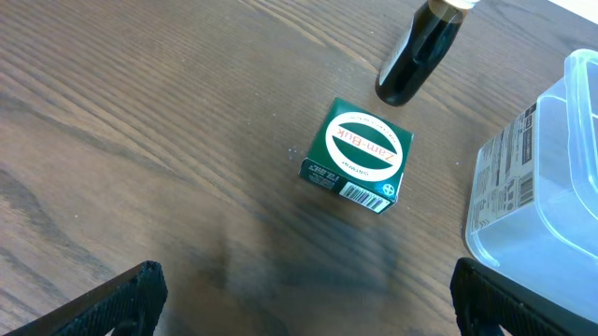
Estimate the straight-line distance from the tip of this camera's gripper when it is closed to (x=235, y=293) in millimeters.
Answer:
90

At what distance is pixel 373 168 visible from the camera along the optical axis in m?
0.20

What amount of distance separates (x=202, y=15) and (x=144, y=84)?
3.67 inches

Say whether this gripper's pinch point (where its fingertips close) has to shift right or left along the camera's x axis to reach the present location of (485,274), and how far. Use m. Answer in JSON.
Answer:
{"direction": "right", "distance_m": 0.050}

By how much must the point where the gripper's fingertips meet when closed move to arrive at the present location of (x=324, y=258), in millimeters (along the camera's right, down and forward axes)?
(16, 22, 95)

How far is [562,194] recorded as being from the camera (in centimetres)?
13.8

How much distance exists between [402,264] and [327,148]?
91mm

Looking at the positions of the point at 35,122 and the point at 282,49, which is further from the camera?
the point at 282,49

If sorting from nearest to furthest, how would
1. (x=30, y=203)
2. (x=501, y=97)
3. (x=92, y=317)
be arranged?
1. (x=92, y=317)
2. (x=30, y=203)
3. (x=501, y=97)

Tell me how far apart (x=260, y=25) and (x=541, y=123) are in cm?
23.2

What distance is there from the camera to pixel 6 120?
7.33 inches

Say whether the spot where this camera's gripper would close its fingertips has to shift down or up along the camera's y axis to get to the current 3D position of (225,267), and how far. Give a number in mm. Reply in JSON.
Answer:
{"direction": "down", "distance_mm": 23}

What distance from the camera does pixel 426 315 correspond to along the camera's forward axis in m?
0.19

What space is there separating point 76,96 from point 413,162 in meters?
0.25

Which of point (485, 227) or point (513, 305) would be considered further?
point (485, 227)

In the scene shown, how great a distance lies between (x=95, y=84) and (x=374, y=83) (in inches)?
8.77

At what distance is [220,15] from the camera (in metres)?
0.28

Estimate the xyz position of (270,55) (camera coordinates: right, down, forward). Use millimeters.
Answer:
(-27, -99, 264)

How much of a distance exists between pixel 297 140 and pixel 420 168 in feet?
0.33

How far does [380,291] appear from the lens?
18.8cm

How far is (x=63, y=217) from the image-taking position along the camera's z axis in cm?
16.8

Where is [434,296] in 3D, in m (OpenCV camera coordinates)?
(0.086, 0.082, 0.194)

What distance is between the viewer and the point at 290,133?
23.0 centimetres

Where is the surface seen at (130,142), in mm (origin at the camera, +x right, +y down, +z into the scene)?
(-112, -17, 198)

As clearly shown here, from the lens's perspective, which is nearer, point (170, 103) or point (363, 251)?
point (363, 251)

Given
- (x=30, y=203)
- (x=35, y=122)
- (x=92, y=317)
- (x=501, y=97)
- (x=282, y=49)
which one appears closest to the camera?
(x=92, y=317)

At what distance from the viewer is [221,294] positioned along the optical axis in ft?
0.55
